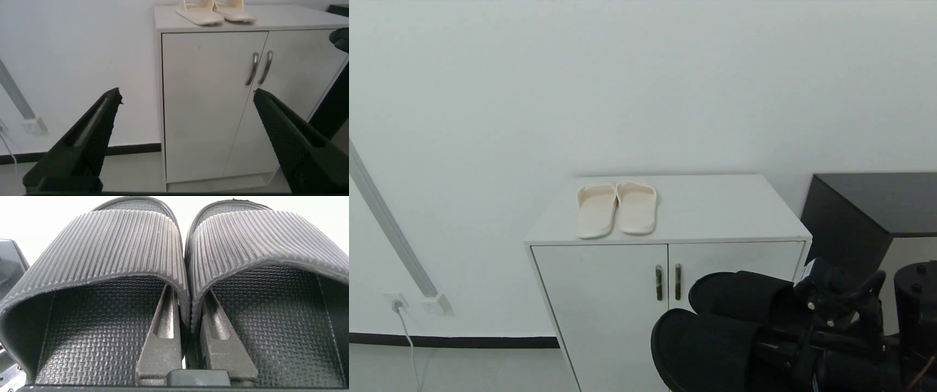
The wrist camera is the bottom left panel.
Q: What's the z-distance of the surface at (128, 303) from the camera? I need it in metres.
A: 0.110
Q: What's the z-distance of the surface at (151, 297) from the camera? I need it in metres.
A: 0.113
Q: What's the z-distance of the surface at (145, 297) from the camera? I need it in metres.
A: 0.113
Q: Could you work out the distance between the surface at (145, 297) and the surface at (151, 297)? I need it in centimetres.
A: 0.3
